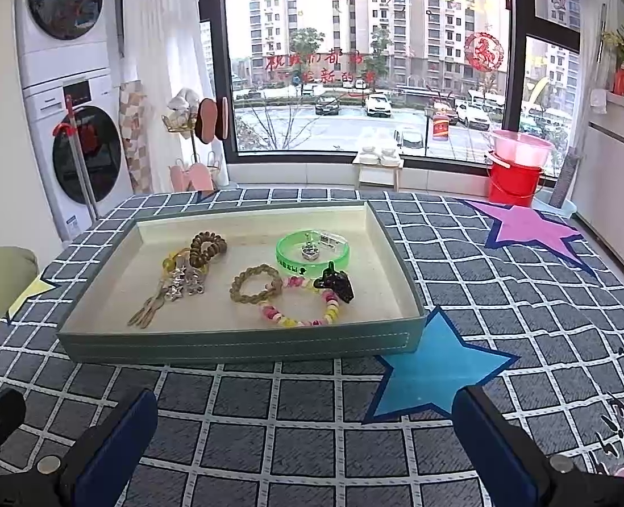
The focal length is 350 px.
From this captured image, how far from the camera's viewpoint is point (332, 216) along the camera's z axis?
409mm

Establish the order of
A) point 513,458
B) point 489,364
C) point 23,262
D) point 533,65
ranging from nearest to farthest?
1. point 513,458
2. point 489,364
3. point 23,262
4. point 533,65

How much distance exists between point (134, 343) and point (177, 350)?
33mm

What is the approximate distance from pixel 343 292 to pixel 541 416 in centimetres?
18.9

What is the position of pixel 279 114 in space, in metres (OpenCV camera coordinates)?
(-0.194, -0.856, 2.023)

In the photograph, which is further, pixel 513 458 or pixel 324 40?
pixel 324 40

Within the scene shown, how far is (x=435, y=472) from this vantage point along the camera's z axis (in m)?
0.16

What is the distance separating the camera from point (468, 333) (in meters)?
0.26

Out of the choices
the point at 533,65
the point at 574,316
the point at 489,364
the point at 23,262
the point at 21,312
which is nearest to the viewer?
the point at 489,364

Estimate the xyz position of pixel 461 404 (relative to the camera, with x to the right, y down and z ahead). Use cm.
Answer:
(4.6, 4.5, 9.3)

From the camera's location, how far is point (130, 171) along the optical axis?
1770 millimetres

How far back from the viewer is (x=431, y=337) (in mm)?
263

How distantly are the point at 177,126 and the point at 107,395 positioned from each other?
1.81 m

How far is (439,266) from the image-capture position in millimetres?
352

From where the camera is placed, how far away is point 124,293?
0.32m

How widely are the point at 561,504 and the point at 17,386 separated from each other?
1.165 ft

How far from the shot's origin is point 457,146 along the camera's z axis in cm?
194.6

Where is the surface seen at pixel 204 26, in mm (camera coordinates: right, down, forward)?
(-612, -1357, 1673)

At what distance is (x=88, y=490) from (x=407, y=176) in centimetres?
211.4

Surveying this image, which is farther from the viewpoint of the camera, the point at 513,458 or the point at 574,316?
the point at 574,316

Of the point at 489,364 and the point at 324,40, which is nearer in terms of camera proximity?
the point at 489,364

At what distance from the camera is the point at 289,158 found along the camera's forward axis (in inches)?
81.98

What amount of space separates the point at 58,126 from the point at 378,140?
5.566 ft
